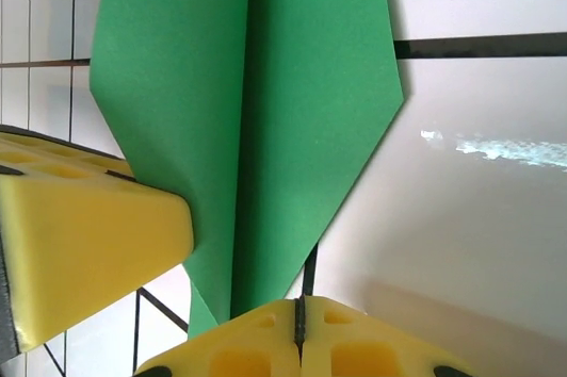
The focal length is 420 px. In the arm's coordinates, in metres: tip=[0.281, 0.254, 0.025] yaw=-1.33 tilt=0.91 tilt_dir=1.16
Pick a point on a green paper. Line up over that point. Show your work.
Green paper: pixel (319, 99)
Going straight down, the gripper lands at: (345, 307)
Error right in the image ≈ -0.004 m
Error up in the image ≈ 0.051 m
Image right, in the arm's axes = (cos(yaw), sin(yaw)) = (cos(-1.33), sin(-1.33)) = (0.238, -0.971)
Image up, in the arm's axes = (-sin(yaw), cos(yaw)) = (0.971, 0.238)
Move = error right · image right + error up · image up = -0.004 · (0.238, -0.971) + 0.051 · (0.971, 0.238) = (0.049, 0.016) m
New position = tip + move = (0.281, 0.254) + (0.049, 0.016) = (0.330, 0.270) m
Distance to move = √(0.049² + 0.016²) = 0.052 m
Lined up before moving (within 0.02 m)? 0.052 ≥ 0.02, so no
